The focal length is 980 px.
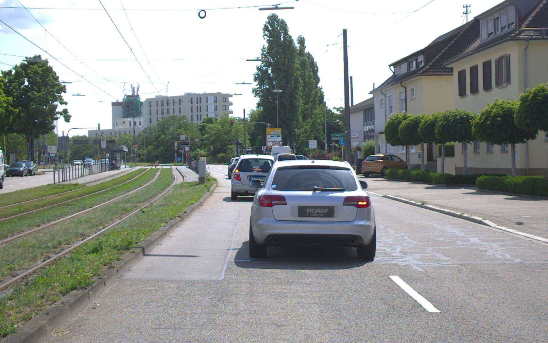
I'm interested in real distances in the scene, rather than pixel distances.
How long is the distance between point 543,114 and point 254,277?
2249cm

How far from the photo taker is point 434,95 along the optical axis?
6529cm

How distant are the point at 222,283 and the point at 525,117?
78.9 ft

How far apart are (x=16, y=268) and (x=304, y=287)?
4.20 m

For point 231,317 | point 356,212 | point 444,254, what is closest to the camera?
point 231,317

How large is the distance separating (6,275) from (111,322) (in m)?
4.11

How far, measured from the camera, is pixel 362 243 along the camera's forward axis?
1324 centimetres

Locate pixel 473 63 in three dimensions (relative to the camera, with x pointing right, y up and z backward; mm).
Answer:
(11160, 5774, -54346)

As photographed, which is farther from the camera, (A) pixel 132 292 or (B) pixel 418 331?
(A) pixel 132 292

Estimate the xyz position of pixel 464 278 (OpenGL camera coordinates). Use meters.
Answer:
(2.44, -1.38, -12.37)

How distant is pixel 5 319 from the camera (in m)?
8.59

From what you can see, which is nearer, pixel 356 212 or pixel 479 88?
pixel 356 212

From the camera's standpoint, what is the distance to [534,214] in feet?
76.8

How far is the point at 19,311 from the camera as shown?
30.6ft

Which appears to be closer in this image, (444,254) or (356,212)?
(356,212)

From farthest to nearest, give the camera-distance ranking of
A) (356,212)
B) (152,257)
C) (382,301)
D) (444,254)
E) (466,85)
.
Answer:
(466,85)
(444,254)
(152,257)
(356,212)
(382,301)

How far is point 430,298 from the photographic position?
34.5 ft

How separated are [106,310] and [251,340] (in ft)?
6.91

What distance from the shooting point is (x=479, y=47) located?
5466cm

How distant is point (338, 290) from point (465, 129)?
35.1m

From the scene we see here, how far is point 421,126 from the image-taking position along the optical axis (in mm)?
54567

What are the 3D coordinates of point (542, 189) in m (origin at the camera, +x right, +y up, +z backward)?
(8.79, -0.69, -31.78)

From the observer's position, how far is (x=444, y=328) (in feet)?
28.9
